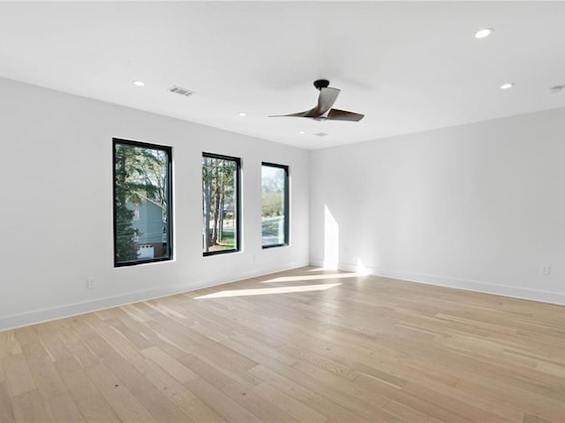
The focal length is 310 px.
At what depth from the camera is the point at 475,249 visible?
4905 mm

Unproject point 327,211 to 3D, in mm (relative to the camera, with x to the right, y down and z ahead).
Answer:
(981, -11, 6760)

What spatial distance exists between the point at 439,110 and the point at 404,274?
9.42 feet

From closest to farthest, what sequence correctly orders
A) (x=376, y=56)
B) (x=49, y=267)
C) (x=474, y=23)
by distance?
(x=474, y=23) → (x=376, y=56) → (x=49, y=267)

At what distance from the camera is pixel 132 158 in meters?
4.30

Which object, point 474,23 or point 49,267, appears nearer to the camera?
point 474,23

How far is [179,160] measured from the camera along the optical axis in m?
4.68

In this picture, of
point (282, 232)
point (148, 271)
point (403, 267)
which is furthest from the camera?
point (282, 232)

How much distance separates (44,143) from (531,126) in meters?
6.28

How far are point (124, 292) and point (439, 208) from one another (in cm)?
501

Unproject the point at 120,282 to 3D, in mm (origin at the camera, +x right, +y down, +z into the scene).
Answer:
(-2132, 938, 4077)

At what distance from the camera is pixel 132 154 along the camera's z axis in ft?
14.1

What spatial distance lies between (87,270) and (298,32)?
3562 mm

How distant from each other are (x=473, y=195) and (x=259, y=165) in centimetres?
364

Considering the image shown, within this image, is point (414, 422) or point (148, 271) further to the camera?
point (148, 271)

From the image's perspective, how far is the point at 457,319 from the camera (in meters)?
3.66

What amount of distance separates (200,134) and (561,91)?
473cm

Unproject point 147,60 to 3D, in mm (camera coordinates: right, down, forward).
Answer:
(-1225, -1378, 2812)

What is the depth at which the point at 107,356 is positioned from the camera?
2.67m

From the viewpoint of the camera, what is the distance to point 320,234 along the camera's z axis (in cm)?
690

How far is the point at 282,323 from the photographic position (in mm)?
3514

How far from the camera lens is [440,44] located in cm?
254

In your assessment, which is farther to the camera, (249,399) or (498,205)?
(498,205)
